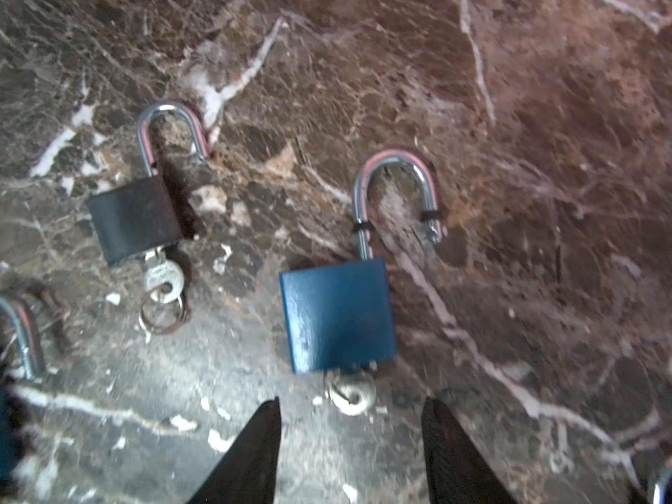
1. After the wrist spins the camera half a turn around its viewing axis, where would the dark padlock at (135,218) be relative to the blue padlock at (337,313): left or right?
Right.
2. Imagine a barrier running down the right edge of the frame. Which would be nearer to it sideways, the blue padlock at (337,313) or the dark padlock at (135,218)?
The blue padlock.
